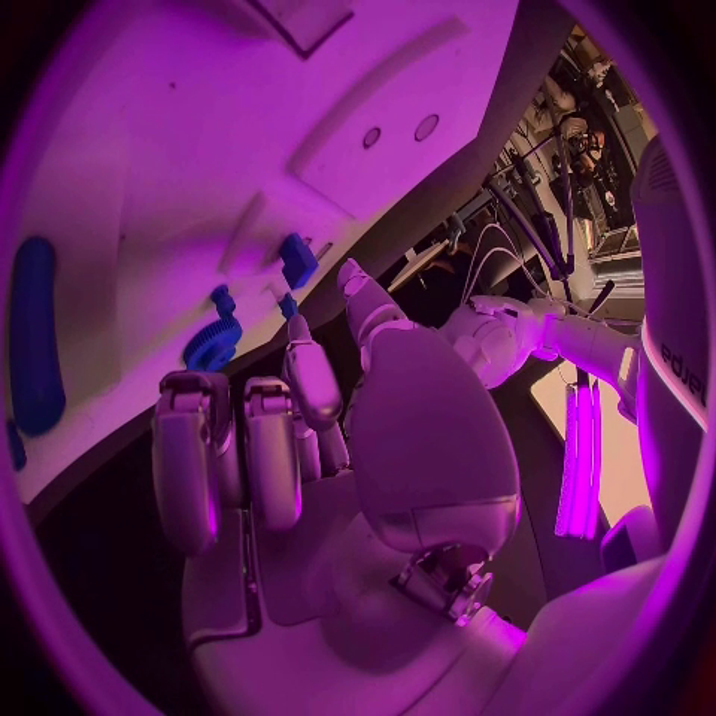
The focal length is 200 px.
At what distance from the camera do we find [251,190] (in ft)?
0.253

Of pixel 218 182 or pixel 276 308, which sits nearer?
pixel 218 182

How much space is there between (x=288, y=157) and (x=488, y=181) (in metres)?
0.618

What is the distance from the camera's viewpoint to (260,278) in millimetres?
152

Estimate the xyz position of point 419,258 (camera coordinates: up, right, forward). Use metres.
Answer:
(0.620, 0.523, 1.439)

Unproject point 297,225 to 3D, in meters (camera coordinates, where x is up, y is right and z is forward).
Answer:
(0.072, -0.038, 0.122)

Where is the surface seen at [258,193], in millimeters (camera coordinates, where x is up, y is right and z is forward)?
(67, -48, 82)

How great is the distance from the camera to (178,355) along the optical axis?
136mm

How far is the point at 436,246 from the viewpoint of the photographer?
1.348 metres

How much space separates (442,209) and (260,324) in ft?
1.385

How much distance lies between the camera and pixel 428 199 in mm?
268

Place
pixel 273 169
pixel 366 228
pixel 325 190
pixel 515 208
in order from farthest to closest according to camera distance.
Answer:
1. pixel 515 208
2. pixel 366 228
3. pixel 325 190
4. pixel 273 169

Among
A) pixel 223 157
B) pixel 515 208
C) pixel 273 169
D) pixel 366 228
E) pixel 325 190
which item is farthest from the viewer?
pixel 515 208

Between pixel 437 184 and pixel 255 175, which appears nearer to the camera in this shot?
pixel 255 175

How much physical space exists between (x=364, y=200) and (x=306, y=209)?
2.37 inches

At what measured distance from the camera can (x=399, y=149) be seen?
110 mm

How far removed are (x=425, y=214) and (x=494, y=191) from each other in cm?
31.6

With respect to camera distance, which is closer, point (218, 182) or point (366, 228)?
point (218, 182)

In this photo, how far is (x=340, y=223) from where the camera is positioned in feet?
0.532

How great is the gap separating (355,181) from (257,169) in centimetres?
7.2

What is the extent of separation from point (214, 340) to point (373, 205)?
0.576 feet

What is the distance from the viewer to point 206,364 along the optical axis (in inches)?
6.01

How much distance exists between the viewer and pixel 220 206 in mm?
71
